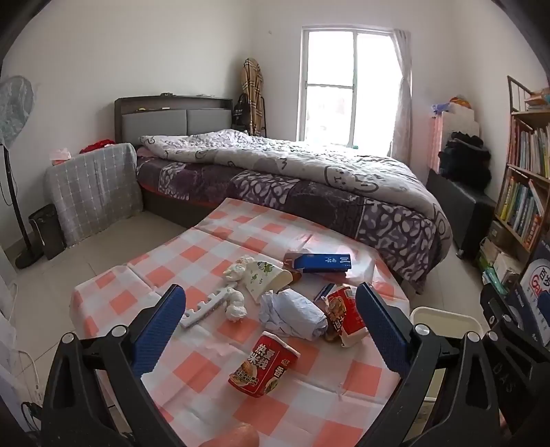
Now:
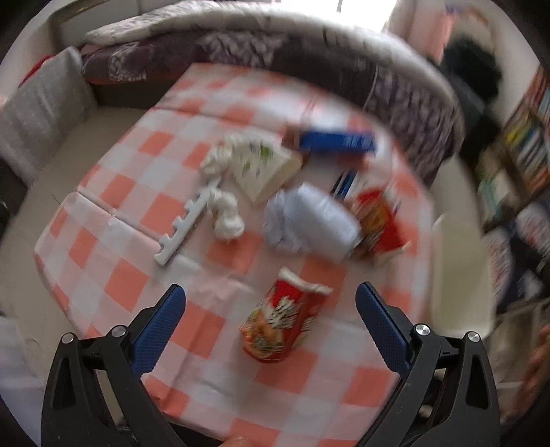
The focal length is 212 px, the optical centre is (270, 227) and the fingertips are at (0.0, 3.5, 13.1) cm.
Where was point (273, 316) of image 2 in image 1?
[252, 355]
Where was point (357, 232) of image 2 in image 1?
[323, 317]
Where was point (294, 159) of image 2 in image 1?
[285, 273]
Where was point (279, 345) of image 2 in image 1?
[254, 380]
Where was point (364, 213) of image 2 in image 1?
[332, 306]
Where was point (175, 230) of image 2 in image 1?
[198, 308]
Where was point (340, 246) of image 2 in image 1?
[309, 325]
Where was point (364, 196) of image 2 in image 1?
[332, 295]
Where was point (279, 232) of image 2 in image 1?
[268, 316]
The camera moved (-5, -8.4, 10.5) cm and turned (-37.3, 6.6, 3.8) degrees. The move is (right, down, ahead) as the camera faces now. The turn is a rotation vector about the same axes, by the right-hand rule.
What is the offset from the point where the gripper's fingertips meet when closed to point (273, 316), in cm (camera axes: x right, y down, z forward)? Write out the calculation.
Same point in image 1: (252, 355)
Lens distortion: too large to triangulate
Depth by eye ≈ 17.4 cm
Right of the camera ≈ 0.2 cm
Down from the camera ≈ 7.7 cm
Offset = (right, down, depth) - fingertips = (0.2, 7.7, 17.4) - (0.0, 3.5, 13.1) = (0.2, 4.2, 4.3) cm
Between the fingers? no
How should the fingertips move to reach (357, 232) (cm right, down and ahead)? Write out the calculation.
Same point in image 1: (323, 317)
Lens distortion: too large to triangulate
Depth by eye ≈ 22.3 cm
Right of the camera ≈ 9.7 cm
Down from the camera ≈ 0.5 cm
Offset = (right, down, depth) - fingertips = (9.7, 0.5, 22.3) - (0.0, 3.5, 13.1) = (9.7, -3.0, 9.2) cm
Between the fingers? no
